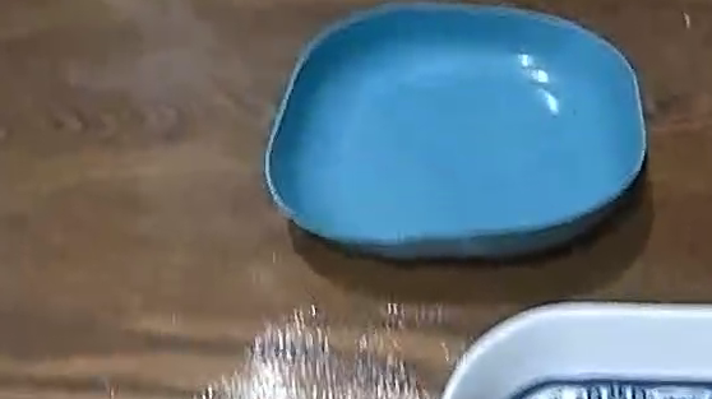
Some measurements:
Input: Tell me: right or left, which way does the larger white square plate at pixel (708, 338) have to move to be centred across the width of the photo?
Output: Left
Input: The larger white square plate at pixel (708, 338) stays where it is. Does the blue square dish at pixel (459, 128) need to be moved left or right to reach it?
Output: Right
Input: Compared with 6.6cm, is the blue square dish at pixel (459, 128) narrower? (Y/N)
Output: N
